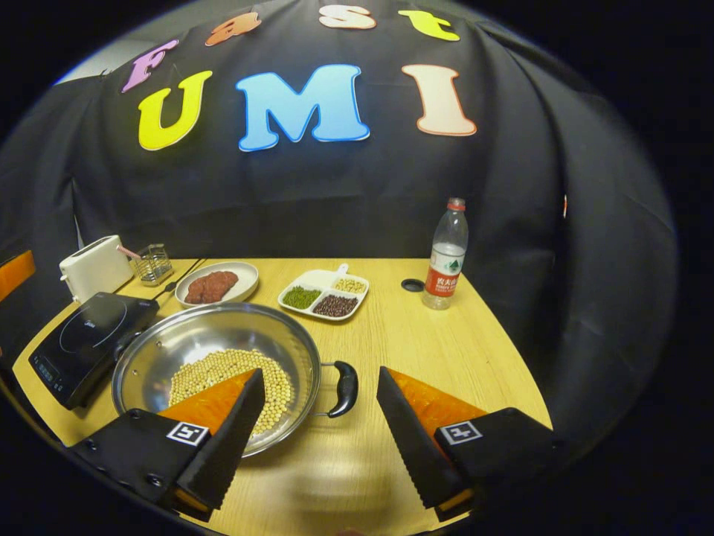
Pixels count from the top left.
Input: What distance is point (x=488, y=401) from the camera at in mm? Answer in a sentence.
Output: The depth is 245 mm.
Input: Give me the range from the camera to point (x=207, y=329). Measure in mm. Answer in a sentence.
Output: The camera is 311 mm from point (x=207, y=329).
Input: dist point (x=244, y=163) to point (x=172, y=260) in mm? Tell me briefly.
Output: Around 486 mm.
